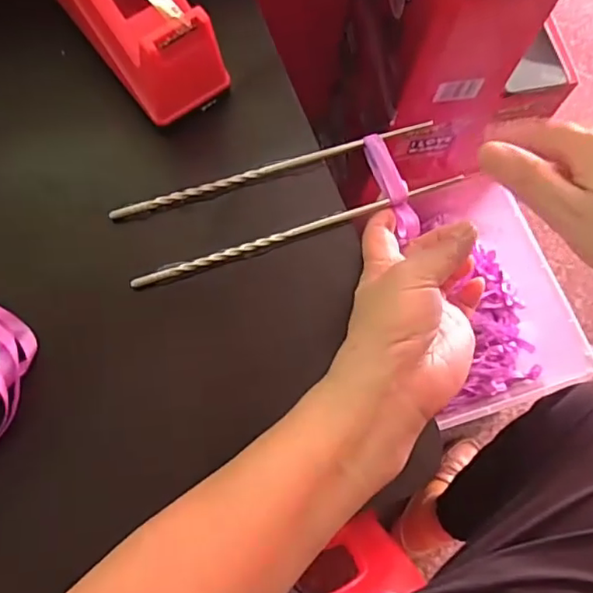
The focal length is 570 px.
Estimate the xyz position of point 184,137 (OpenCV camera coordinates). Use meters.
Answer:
(-0.079, -0.112, 0.397)

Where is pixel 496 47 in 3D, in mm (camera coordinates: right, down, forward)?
(182, -229, 535)

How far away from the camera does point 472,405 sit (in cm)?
77.9

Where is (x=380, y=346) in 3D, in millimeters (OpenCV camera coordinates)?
(42, 25, 288)

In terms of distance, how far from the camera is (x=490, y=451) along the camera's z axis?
776mm

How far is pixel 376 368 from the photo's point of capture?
28.3cm

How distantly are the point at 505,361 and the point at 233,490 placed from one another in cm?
62.4

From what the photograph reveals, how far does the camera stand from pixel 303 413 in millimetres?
290

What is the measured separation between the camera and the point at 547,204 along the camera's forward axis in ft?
0.933

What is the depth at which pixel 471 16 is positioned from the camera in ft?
1.561

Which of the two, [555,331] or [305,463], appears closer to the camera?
[305,463]

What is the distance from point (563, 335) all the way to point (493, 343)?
0.310ft

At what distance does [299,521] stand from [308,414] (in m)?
0.051

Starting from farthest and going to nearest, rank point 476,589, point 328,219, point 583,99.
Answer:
1. point 583,99
2. point 476,589
3. point 328,219

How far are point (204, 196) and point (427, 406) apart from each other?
191mm

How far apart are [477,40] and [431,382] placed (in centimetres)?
36.5

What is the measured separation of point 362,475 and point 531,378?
1.982 ft

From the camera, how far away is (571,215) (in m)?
0.277

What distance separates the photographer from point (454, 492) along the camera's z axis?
0.847 metres

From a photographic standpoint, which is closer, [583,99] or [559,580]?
[559,580]

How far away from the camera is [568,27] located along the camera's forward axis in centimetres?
148.5

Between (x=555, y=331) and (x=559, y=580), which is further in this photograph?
(x=555, y=331)

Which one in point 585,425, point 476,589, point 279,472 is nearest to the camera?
point 279,472
